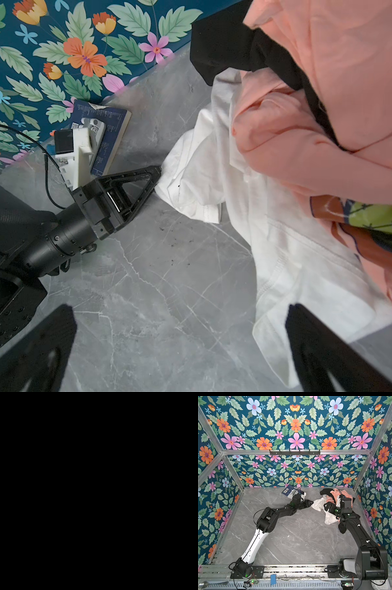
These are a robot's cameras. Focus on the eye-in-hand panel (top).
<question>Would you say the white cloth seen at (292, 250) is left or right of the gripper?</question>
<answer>The white cloth seen at (292, 250) lies to the gripper's right.</answer>
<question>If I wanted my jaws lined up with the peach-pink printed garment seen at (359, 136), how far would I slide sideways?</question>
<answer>For the fingers to line up with the peach-pink printed garment seen at (359, 136), the hand should shift 119 millimetres right.</answer>
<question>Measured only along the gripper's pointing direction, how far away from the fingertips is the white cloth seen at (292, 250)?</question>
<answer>Along the gripper's pointing direction, the white cloth seen at (292, 250) lies ahead of the fingertips by 84 millimetres.</answer>
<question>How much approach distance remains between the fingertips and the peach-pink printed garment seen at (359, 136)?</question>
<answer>Along the tool axis, the peach-pink printed garment seen at (359, 136) sits beyond the tool tip by 79 millimetres.</answer>
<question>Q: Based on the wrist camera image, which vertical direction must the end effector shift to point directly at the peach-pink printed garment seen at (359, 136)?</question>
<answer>Aiming the end effector at the peach-pink printed garment seen at (359, 136) requires, in the camera image, a move up.</answer>
